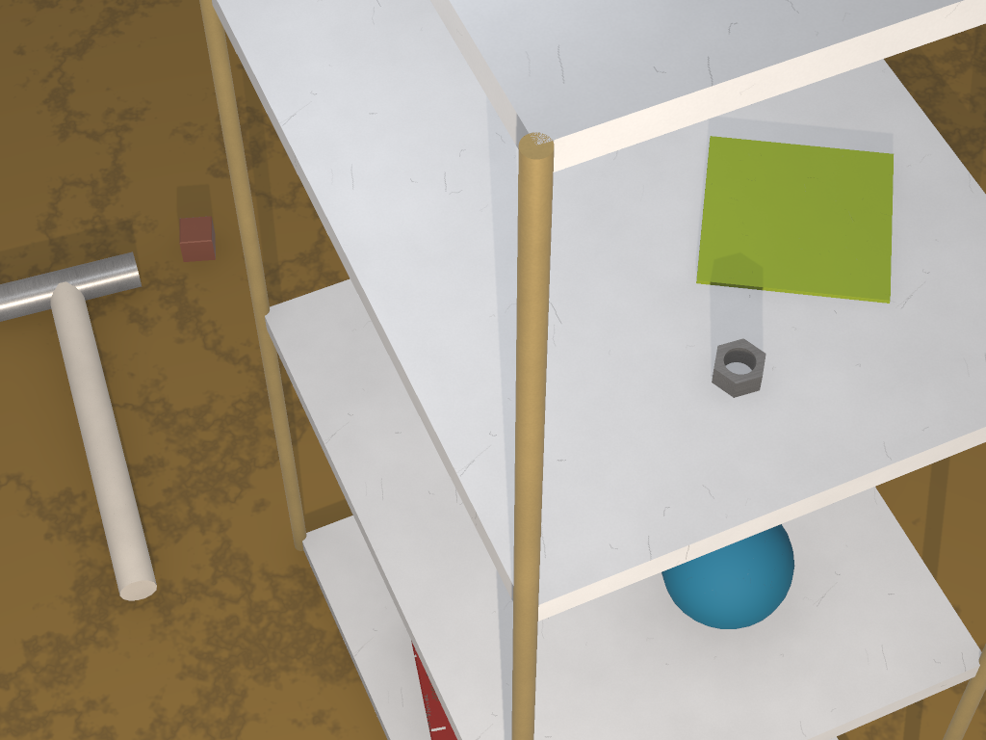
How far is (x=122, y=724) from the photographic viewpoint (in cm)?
127.4

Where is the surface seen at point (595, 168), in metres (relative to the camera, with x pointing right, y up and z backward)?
(0.044, 0.086, -0.845)

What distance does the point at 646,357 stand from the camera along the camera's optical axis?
78.9 cm

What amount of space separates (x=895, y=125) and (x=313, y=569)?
1.995 ft

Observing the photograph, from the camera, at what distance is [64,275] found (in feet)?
4.746

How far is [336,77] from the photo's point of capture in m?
0.875

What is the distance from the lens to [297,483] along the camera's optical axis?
1.278m

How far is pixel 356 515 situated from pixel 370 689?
10.09 inches

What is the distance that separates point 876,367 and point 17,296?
2.701ft

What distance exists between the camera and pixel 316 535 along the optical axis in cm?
133.7

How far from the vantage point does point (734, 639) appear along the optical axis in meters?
1.005

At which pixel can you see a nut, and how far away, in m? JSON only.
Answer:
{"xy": [741, 356], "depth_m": 0.784}

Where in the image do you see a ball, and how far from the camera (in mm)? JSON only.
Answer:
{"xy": [735, 581], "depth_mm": 960}

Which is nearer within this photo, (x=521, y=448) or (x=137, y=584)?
(x=521, y=448)

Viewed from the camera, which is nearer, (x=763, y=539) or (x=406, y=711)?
(x=763, y=539)

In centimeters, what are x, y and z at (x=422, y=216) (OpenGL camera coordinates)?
(-3.0, 6.5, -83.1)

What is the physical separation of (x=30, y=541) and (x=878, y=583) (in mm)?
612

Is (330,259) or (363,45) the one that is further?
(330,259)

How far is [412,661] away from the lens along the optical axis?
128.4cm
